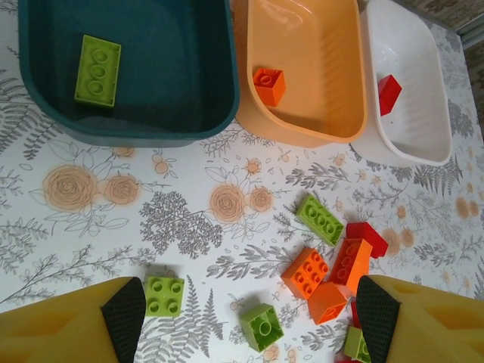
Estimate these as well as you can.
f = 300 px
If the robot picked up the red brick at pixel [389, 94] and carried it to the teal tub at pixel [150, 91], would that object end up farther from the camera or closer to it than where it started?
closer

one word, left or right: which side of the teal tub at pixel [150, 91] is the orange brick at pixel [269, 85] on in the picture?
right

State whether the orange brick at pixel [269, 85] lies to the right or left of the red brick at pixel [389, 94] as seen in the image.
left

